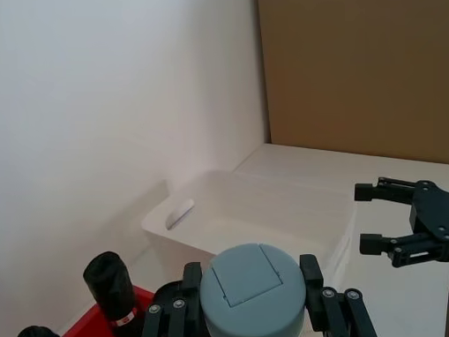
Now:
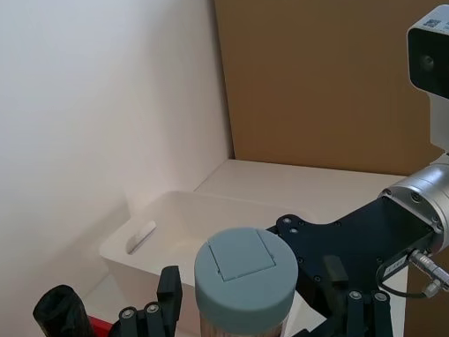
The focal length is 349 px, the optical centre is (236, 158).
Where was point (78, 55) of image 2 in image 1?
[124, 34]
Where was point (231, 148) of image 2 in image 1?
[268, 133]
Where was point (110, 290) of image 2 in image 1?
[150, 263]
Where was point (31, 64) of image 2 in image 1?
[82, 42]
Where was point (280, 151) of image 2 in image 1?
[318, 136]
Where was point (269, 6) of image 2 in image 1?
out of view
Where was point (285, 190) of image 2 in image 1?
[323, 175]
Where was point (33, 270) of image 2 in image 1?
[80, 239]
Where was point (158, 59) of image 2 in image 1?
[200, 40]
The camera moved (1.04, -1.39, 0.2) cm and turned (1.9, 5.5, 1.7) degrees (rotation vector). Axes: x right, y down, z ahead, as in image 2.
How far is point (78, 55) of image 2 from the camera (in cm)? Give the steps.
Match in image 1: (124, 34)
Lens distortion: small
Without the rotation = (124, 34) rotated by (-1.9, -5.5, -1.7) degrees = (84, 47)
Parallax in y = 47 - 55 = -8 px, too small to triangulate
Depth ≈ 54.4 cm
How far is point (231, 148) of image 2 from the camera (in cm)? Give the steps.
Match in image 1: (268, 133)
Lens distortion: small
Without the rotation = (268, 133) rotated by (-1.9, -5.5, -1.7) degrees = (234, 144)
Parallax in y = 144 - 148 = -4 px, too small to triangulate
Depth ≈ 103.8 cm
